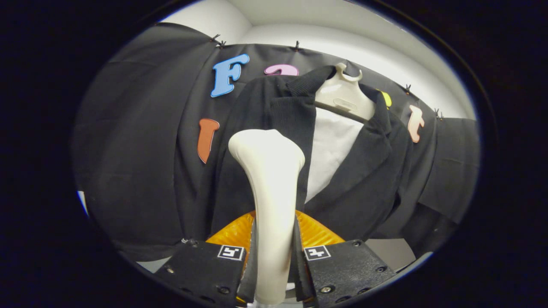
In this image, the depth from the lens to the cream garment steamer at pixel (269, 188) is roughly 11.6 centimeters.
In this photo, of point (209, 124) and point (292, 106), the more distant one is point (209, 124).
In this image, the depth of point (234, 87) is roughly 67.1 centimeters.
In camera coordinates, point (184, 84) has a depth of 60.7 centimeters.
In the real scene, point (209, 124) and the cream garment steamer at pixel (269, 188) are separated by 76.9 centimeters, point to point.
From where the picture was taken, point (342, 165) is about 19.6 centimeters away.
